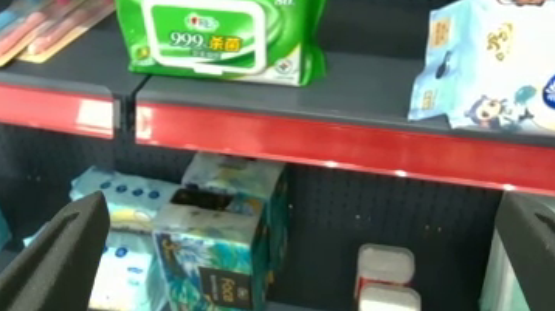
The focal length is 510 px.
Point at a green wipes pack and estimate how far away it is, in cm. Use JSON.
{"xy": [217, 14], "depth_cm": 44.5}
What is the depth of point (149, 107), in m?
0.474
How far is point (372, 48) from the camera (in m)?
0.556
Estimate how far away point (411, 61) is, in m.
0.533
